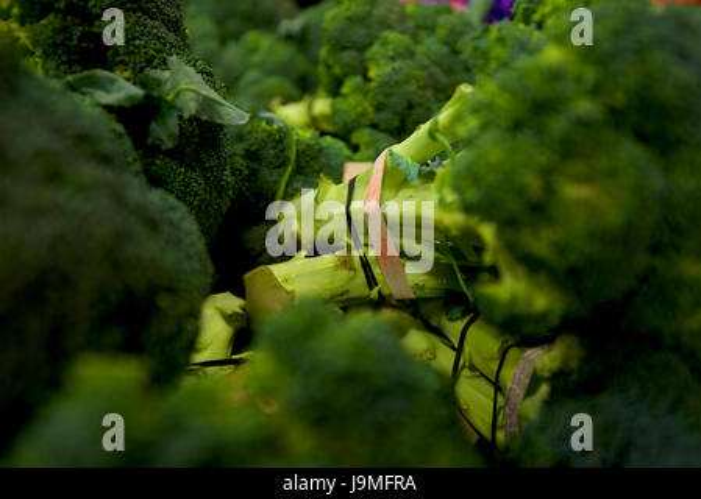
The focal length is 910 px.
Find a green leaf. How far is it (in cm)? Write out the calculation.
Pixel: (194, 94)
Edges: (149, 70), (244, 123)
Span in the image = sqrt((244 - 149)^2 + (123 - 70)^2) = 109 px
Real span: about 5.4 cm
Depth = focal length * real span / span in the image = 910 * 5.4 / 109 = 45.1 cm
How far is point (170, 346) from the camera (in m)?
0.379
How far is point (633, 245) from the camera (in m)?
0.372
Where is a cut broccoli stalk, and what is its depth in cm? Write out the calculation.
Pixel: (330, 283)
Edges: (245, 287), (453, 276)
Span in the image = sqrt((453 - 245)^2 + (287 - 276)^2) = 208 px
Real span: about 11.2 cm
Depth = focal length * real span / span in the image = 910 * 11.2 / 208 = 49.0 cm
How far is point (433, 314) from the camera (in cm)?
47.5
